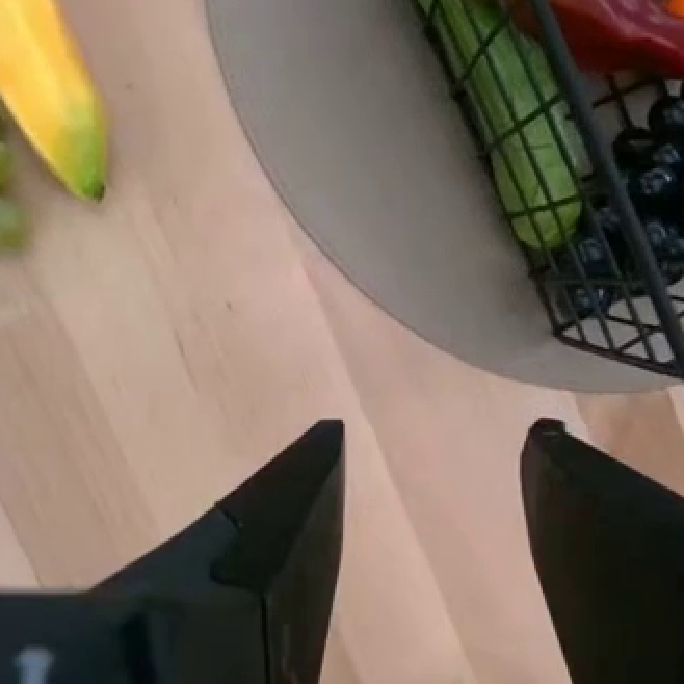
How much space is there between your fingertips and the grey disc at (337, 190)? Round it. Answer in a sentence. I estimate 19cm.
